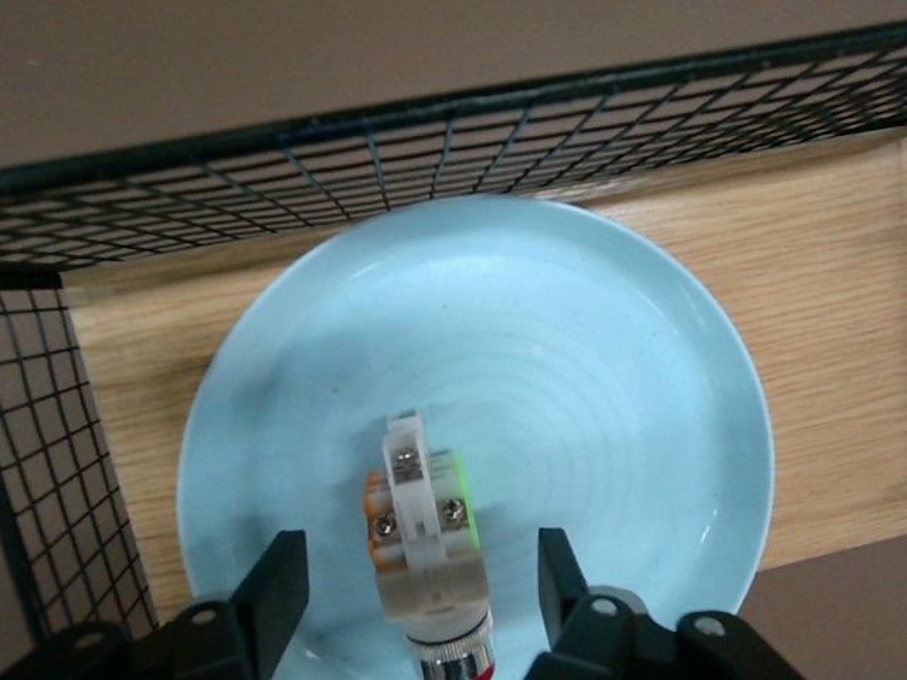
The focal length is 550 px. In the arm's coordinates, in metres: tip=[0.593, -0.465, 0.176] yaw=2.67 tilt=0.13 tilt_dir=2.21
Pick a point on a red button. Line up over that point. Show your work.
Red button: at (424, 531)
Where the gripper would land: (423, 553)
Error right in the image ≈ 0.001 m
Error up in the image ≈ 0.012 m
Image right, in the arm's axes = (cos(yaw), sin(yaw)) = (cos(2.67), sin(2.67)) = (-0.891, 0.454)
Image up, in the arm's axes = (-sin(yaw), cos(yaw)) = (-0.454, -0.891)
Move = error right · image right + error up · image up = 0.001 · (-0.891, 0.454) + 0.012 · (-0.454, -0.891) = (-0.006, -0.010) m
Goal = tip + move = (0.593, -0.465) + (-0.006, -0.010) = (0.587, -0.475) m
Distance to move = √((-0.006)² + (-0.010)²) = 0.012 m
Already lined up (within 0.02 m)? 0.012 < 0.02, so yes
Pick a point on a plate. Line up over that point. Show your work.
Plate: at (569, 353)
Where the gripper would land: (423, 553)
Error right in the image ≈ 0.051 m
Error up in the image ≈ 0.056 m
Image right, in the arm's axes = (cos(yaw), sin(yaw)) = (cos(2.67), sin(2.67)) = (-0.891, 0.454)
Image up, in the arm's axes = (-sin(yaw), cos(yaw)) = (-0.454, -0.891)
Move = error right · image right + error up · image up = 0.051 · (-0.891, 0.454) + 0.056 · (-0.454, -0.891) = (-0.071, -0.027) m
Goal = tip + move = (0.593, -0.465) + (-0.071, -0.027) = (0.522, -0.492) m
Distance to move = √((-0.071)² + (-0.027)²) = 0.076 m
Already lined up (within 0.02 m)? 0.076 ≥ 0.02, so no
